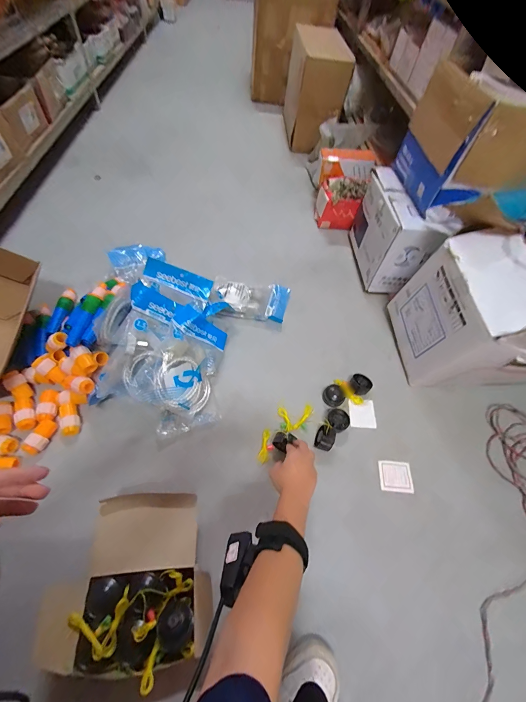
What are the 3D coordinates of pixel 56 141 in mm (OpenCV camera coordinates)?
(-760, -771, 1069)

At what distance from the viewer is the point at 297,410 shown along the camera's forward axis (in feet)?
2.277

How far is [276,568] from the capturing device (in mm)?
292

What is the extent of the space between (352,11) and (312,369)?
5.303 feet

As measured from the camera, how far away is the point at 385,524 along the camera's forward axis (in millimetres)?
554

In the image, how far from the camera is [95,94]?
1.359m

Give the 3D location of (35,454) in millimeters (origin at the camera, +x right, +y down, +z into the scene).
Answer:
(-433, 197, 553)

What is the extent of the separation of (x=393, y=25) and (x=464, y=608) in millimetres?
1595

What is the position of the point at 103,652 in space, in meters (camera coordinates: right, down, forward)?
(-0.209, 0.396, 0.381)

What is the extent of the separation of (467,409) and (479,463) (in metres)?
0.126

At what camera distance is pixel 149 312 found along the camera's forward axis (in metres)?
0.609

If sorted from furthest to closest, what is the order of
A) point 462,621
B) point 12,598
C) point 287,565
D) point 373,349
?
point 373,349, point 462,621, point 12,598, point 287,565

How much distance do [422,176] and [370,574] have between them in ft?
2.812

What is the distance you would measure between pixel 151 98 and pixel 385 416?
4.136ft

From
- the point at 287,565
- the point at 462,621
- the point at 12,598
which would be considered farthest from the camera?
the point at 462,621

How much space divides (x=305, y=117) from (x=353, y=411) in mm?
1206

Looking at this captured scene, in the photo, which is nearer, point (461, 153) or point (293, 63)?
point (461, 153)

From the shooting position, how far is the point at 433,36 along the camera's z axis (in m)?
0.738

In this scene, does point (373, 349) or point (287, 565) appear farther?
point (373, 349)

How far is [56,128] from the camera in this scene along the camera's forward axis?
3.428ft

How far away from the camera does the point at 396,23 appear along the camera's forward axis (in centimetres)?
94.5

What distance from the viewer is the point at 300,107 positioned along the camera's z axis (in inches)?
45.54

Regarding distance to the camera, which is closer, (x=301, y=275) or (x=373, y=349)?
(x=373, y=349)
